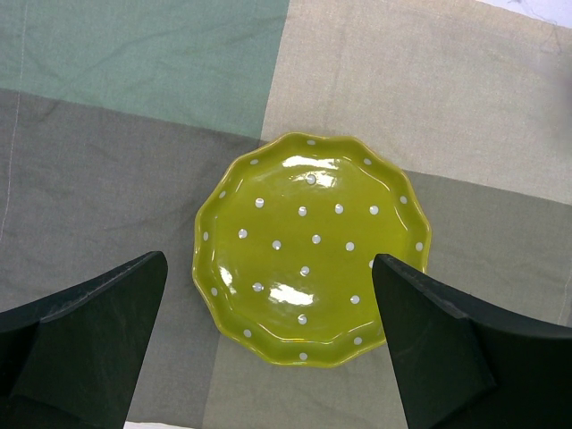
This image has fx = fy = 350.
Prompt: distance camera the plate located at 313,246
(Unit: centimetres) Tell me briefly.
Response: Maybe 29.4 centimeters.

Prompt: distance camera the cloth located at 107,179
(Unit: centimetres) Tell me briefly.
Response: Maybe 28.2 centimeters.

Prompt: distance camera the point at 480,136
(Unit: centimetres) Tell me briefly.
Response: Maybe 30.4 centimeters.

Prompt: distance camera the point at 269,357
(Unit: centimetres) Tell me briefly.
Response: Maybe 28.7 centimeters.

Prompt: distance camera the point at 328,79
(Unit: centimetres) Tell me briefly.
Response: Maybe 29.1 centimeters.

Prompt: distance camera the point at 281,296
(Unit: centimetres) Tell me briefly.
Response: Maybe 29.5 centimeters.

